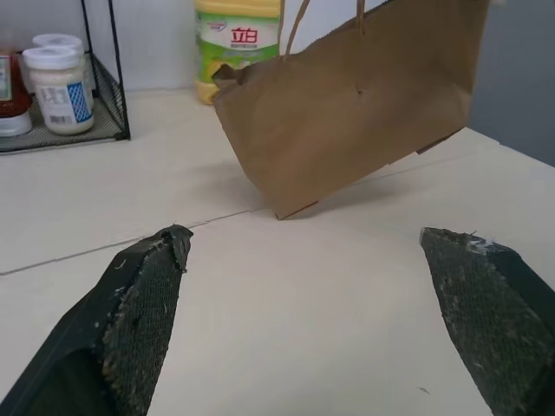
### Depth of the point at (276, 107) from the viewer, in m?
0.307 m

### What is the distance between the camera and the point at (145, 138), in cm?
48.4 cm

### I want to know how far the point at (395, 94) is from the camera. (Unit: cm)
30.5 cm

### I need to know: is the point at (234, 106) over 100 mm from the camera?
yes

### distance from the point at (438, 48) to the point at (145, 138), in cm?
38.1 cm

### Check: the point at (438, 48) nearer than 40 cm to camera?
yes

